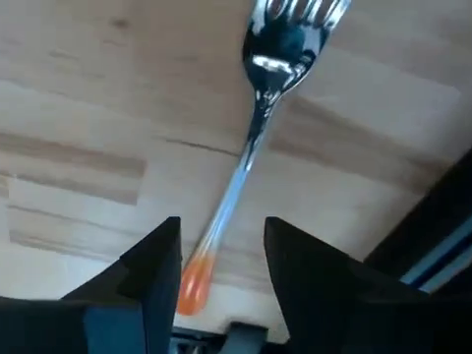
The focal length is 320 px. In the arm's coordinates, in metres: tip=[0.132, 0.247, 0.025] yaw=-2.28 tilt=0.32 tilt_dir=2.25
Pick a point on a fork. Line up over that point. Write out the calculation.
Fork: at (249, 158)
Spot straight below the gripper: (224, 171)
Offset right in the picture: about 0.010 m
Offset up in the picture: about 0.007 m
Picture right, in the arm's axes = (cos(yaw), sin(yaw)) = (cos(-2.28), sin(-2.28)) = (-0.651, -0.759)
Picture up, in the arm's axes = (-sin(yaw), cos(yaw)) = (0.759, -0.651)
Move = offset right * picture right + offset up * picture up = 0.010 * (-0.651, -0.759) + 0.007 * (0.759, -0.651) = (-0.001, -0.012) m
New position = tip + move = (0.132, 0.247) + (-0.001, -0.012) = (0.131, 0.235) m
Length of the move = sqrt((-0.001)^2 + (-0.012)^2) = 0.012 m
Lined up before moving (within 0.02 m)? 0.012 < 0.02, so yes
